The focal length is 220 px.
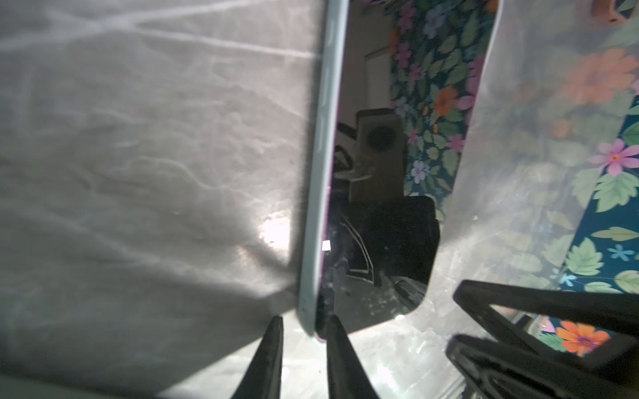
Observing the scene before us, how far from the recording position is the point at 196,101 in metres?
0.060

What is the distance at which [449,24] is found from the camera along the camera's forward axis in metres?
0.085

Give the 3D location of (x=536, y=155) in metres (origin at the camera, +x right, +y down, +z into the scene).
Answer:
(0.214, -0.041, 0.207)

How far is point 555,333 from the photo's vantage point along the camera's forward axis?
532 millimetres

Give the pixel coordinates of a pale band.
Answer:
(323,138)

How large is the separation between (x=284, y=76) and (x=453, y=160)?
0.086 meters

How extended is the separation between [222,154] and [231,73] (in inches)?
0.85

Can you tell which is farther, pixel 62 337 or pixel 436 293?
pixel 436 293

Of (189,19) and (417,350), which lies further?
(417,350)

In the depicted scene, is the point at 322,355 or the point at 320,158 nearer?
the point at 320,158

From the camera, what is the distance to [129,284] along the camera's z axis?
0.065m

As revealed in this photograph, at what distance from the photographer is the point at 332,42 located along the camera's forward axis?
72 millimetres

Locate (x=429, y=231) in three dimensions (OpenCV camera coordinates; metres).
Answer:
(0.066, 0.015, 0.119)

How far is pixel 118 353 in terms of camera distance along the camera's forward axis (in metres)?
0.069

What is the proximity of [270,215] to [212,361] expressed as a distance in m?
0.059

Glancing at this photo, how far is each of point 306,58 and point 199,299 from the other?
0.275 feet

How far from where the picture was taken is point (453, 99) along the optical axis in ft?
0.304

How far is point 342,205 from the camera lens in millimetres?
93
